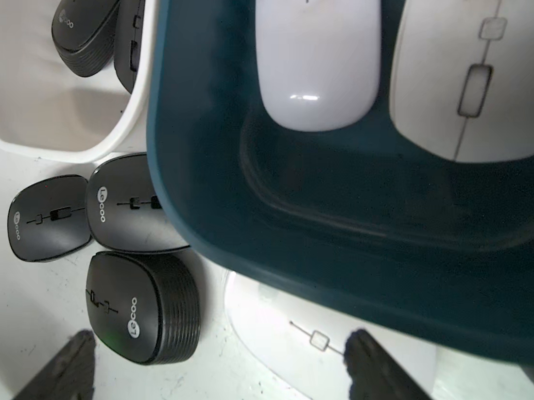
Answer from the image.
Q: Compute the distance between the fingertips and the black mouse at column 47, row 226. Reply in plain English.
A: Estimated at 0.197 m.
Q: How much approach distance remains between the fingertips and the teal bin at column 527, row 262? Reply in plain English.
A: Close to 0.022 m.
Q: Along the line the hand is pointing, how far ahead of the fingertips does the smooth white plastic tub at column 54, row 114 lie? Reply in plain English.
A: Around 0.180 m to go.
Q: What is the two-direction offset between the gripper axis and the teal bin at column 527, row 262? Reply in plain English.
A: Go 0.102 m right and 0.010 m up.
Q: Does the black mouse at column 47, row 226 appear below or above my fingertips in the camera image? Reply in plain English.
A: In the camera image, the black mouse at column 47, row 226 is above the fingertips.
